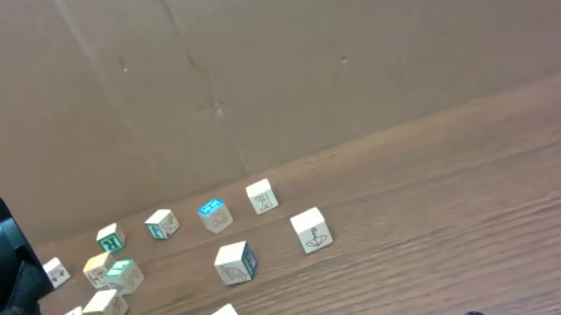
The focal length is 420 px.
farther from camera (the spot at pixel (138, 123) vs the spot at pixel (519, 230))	The spot at pixel (138, 123).
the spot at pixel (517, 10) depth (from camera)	21 inches.
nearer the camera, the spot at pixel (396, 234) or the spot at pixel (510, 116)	The spot at pixel (396, 234).
